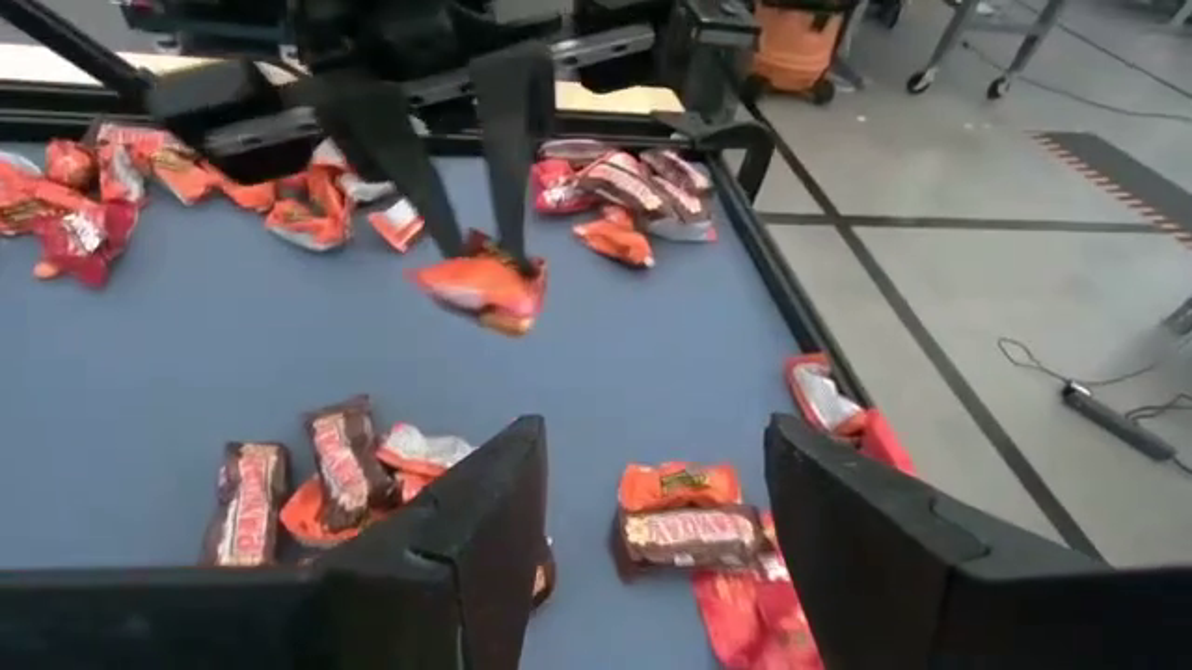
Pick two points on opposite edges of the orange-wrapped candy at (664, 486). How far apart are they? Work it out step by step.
Actual size: about 7.5 cm
Endpoints: (618, 489), (737, 483)
Size in the image = sqrt((737 - 618)^2 + (489 - 483)^2) = 119 px
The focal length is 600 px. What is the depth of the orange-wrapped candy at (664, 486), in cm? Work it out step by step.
Depth = focal length * actual size / size in the image = 600 * 7.5 / 119 = 37.8 cm
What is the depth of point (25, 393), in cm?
35.5
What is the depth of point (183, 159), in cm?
50.2
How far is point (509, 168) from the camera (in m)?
0.210
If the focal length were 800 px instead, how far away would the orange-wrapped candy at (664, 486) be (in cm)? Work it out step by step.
Depth = focal length * actual size / size in the image = 800 * 7.5 / 119 = 50.4 cm
